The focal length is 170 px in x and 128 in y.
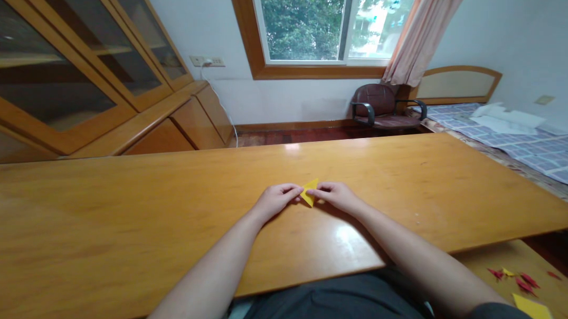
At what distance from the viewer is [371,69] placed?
4.496 ft

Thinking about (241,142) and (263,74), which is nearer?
(263,74)

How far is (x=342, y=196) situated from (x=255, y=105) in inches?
68.48

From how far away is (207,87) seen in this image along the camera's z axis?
1.471 metres

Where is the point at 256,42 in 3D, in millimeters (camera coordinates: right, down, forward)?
(-214, -1231, 1275)

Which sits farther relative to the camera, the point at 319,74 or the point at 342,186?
the point at 319,74

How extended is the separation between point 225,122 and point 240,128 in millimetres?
239

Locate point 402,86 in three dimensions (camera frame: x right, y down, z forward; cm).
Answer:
(118.2, -97.3, 139.4)

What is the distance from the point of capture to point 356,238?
0.353 m

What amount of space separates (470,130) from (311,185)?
1.660 m

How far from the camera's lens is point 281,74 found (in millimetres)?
1491

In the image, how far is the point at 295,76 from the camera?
4.990 ft

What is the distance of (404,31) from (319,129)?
1.354 meters

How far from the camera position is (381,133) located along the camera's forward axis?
1776mm

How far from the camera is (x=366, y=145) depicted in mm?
613

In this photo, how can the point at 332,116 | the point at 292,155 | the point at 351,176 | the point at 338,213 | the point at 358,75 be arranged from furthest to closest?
the point at 332,116 > the point at 358,75 > the point at 292,155 > the point at 351,176 > the point at 338,213

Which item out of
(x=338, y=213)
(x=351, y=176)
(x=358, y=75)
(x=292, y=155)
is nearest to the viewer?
(x=338, y=213)

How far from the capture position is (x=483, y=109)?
3.838ft

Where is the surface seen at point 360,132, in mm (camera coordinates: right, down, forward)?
(916, -426, 1820)

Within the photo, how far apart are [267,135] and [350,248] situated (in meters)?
1.804

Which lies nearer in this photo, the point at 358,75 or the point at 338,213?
the point at 338,213

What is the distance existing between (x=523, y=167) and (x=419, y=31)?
1482mm

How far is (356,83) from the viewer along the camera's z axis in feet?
4.909
